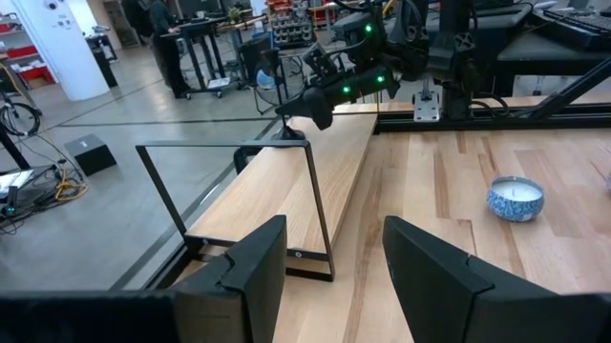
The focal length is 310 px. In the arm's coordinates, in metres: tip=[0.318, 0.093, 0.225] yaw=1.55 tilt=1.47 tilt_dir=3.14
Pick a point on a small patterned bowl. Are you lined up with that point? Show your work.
Small patterned bowl: at (516, 198)
Where the gripper would land if it went straight down: below the picture
Offset right in the picture ≈ 0.229 m
Offset up in the picture ≈ 0.249 m
Picture right, in the arm's axes = (cos(yaw), sin(yaw)) = (cos(1.55), sin(1.55)) = (0.021, 1.000)
Picture up, in the arm's axes = (-sin(yaw), cos(yaw)) = (-1.000, 0.021)
Move = offset right * picture right + offset up * picture up = 0.229 * (0.021, 1.000) + 0.249 * (-1.000, 0.021) = (-0.244, 0.234) m
Goal = tip + move = (0.318, 0.093) + (-0.244, 0.234) = (0.074, 0.327) m
Length of the move = sqrt((-0.244)^2 + 0.234^2) = 0.338 m
Lined up (within 0.02 m)? 0.338 >= 0.02, so no
